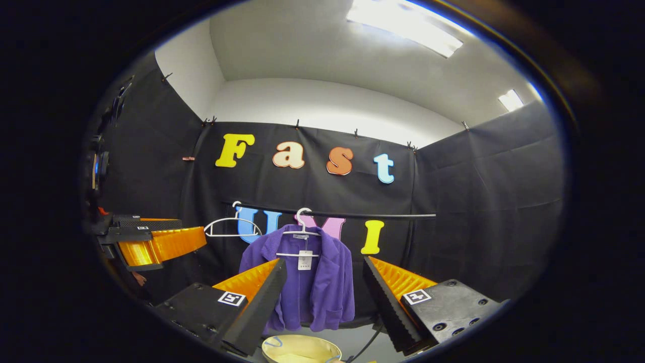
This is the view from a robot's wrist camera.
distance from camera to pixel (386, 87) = 191.5 centimeters
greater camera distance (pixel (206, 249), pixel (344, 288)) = pixel (206, 249)
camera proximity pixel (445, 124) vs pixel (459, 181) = pixel (459, 181)
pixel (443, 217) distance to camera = 89.6 centimeters
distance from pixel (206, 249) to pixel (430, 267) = 157.5 centimeters
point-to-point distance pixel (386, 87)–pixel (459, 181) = 196.4 centimeters
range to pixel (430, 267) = 79.9 centimeters
